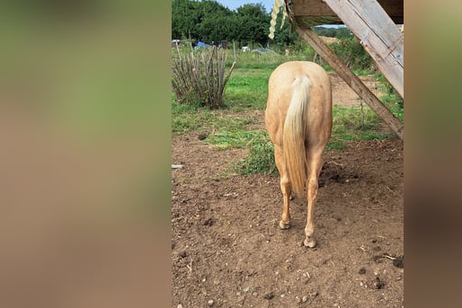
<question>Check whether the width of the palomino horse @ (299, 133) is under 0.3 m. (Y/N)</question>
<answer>N</answer>
